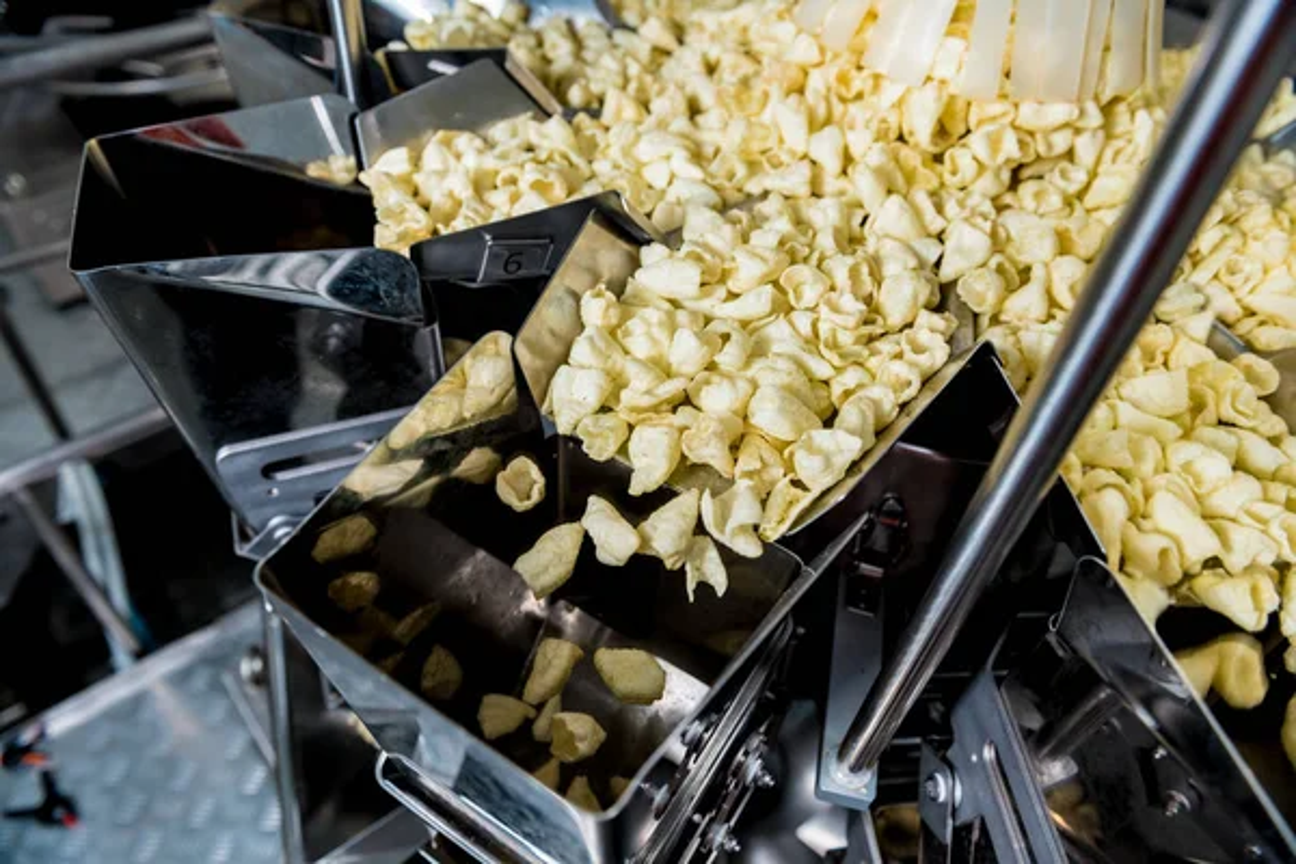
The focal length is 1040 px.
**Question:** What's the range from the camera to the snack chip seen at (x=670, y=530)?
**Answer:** 462 mm

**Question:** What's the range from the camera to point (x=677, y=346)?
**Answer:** 524 mm

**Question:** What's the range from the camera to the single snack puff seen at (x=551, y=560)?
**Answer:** 463 mm

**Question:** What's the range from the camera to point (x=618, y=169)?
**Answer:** 670 mm

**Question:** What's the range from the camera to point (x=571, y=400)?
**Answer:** 507 mm

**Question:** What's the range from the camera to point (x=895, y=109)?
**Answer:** 661 mm

